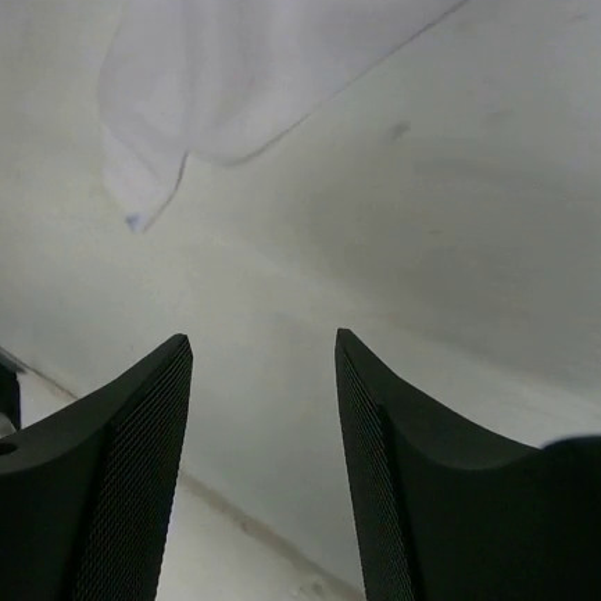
forward gripper travel left to the garment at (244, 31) - 12 cm.
